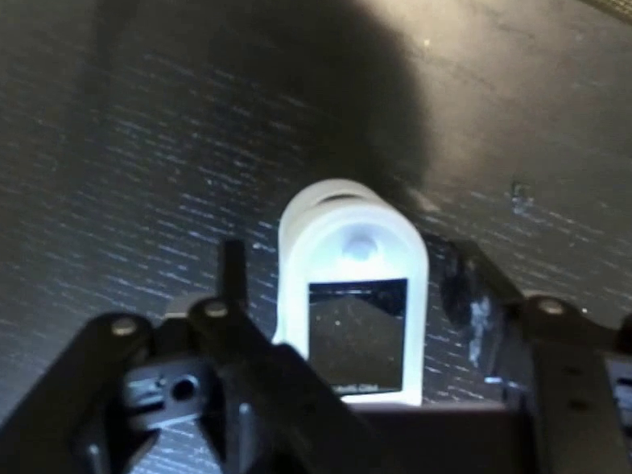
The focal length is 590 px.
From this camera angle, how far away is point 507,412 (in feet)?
0.34

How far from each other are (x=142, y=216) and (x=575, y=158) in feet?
0.43

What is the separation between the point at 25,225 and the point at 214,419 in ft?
0.30

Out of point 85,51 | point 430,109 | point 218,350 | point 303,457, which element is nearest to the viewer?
point 303,457

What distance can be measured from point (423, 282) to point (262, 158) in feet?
0.19

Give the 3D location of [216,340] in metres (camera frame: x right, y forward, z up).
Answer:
(-0.019, 0.111, -0.020)

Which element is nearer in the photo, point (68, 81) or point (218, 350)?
point (218, 350)

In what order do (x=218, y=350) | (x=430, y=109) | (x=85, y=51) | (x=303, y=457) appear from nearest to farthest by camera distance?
(x=303, y=457)
(x=218, y=350)
(x=85, y=51)
(x=430, y=109)

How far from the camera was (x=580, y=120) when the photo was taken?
7.20 inches

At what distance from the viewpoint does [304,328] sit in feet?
0.52

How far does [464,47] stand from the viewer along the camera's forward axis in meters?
0.17

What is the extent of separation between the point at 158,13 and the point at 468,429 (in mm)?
127

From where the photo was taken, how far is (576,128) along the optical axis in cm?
18.4

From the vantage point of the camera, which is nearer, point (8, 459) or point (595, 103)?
point (8, 459)

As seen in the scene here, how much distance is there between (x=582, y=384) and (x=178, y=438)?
0.457ft

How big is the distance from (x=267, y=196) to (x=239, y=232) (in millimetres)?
14

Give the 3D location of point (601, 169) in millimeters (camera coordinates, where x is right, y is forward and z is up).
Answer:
(85, 189, 21)

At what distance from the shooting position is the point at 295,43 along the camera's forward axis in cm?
16.3

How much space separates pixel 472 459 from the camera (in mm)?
90

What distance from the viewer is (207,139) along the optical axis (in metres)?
0.17

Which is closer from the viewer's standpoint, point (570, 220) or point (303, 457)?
point (303, 457)

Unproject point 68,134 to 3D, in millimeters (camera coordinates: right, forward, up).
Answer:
(-71, 161, 29)

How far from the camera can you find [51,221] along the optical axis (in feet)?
0.55
